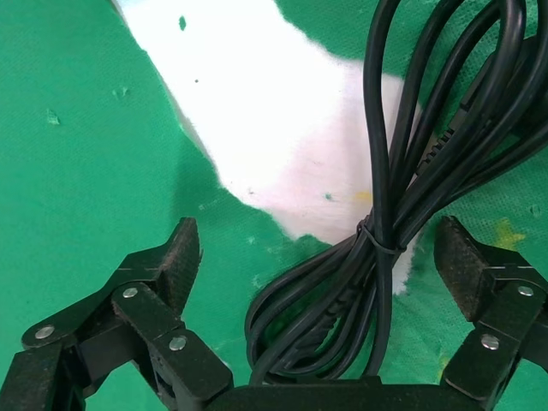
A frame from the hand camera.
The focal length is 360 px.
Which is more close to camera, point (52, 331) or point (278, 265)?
point (52, 331)
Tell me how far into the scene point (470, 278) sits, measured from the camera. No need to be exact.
123 millimetres
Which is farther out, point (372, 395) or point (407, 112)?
point (407, 112)
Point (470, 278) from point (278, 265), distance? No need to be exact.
88 millimetres
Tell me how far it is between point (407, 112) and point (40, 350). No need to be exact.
128 millimetres
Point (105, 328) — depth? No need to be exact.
101 millimetres
